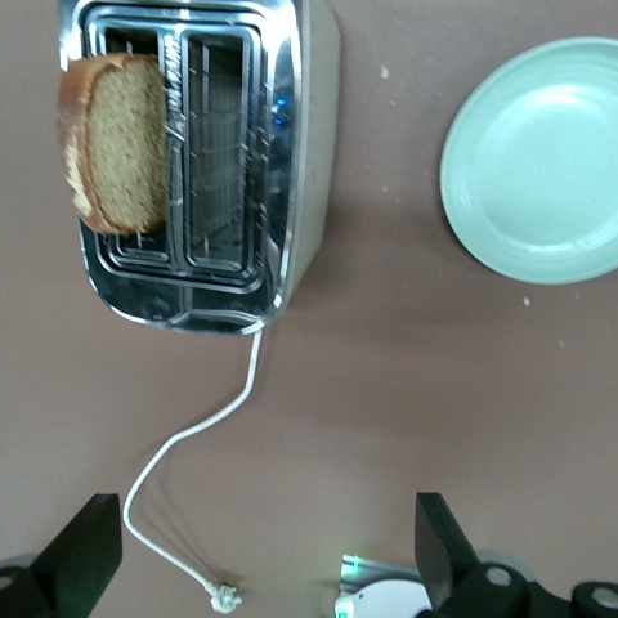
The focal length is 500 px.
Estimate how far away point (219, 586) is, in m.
0.73
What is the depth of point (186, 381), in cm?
60.2
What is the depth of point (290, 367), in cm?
56.8
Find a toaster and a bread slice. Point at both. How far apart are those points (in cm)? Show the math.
Toaster: at (250, 70), depth: about 28.6 cm
Bread slice: at (112, 95), depth: about 28.2 cm
Gap in the image plane: about 8.0 cm
Depth gap = 28.6 - 28.2 = 0.4 cm
Straight-line distance = sqrt(gap in the image plane^2 + depth gap^2) = sqrt(8.0^2 + 0.4^2) = 8.0 cm
